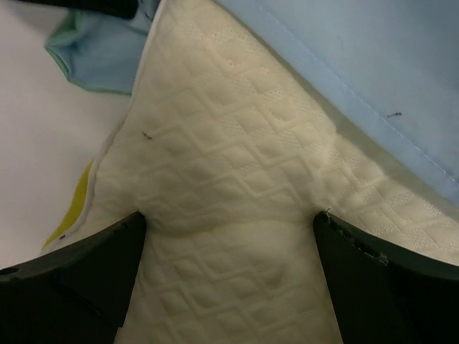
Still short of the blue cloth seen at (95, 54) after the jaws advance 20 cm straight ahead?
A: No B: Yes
A
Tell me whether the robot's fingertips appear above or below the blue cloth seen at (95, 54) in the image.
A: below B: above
A
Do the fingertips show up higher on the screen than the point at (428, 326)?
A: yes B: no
A
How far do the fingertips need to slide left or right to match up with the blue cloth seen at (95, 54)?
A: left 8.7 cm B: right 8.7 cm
A
